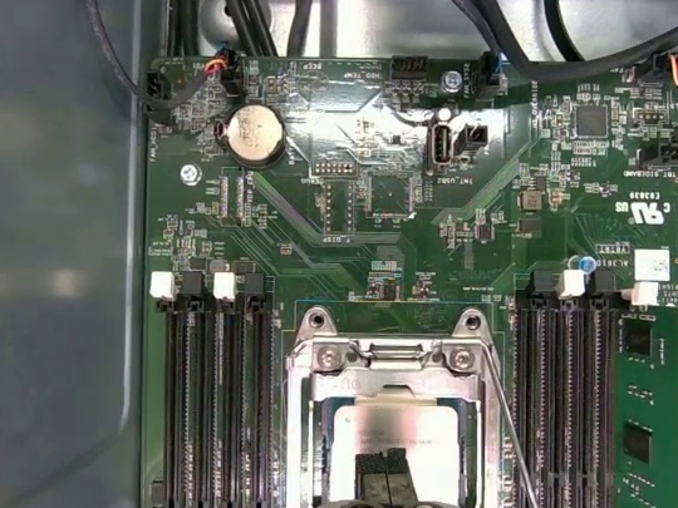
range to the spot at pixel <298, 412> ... 17.4 cm
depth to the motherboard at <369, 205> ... 18.1 cm
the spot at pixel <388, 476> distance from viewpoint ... 13.5 cm
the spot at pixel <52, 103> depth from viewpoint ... 13.2 cm
